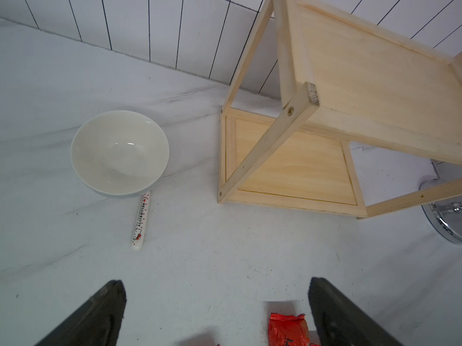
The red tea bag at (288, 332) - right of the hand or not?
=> yes
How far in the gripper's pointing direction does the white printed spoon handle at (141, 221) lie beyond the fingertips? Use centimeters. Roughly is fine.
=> About 16 centimeters, forward only.
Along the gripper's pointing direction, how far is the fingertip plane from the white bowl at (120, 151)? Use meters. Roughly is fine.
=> Still 0.23 meters.
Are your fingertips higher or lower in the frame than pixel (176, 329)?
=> In the frame, the fingertips appear higher than pixel (176, 329).
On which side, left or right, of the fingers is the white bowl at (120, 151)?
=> That's left.
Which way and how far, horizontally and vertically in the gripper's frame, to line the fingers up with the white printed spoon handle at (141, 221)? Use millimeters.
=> Move the gripper 101 millimeters left and 94 millimeters down.
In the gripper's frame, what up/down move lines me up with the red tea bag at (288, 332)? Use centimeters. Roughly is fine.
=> The up/down move of the end effector in its own frame that lines it up with the red tea bag at (288, 332) is 21 centimeters down.
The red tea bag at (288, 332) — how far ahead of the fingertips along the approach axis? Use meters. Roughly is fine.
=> 0.08 meters along the approach axis.
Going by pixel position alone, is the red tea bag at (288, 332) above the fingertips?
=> No.
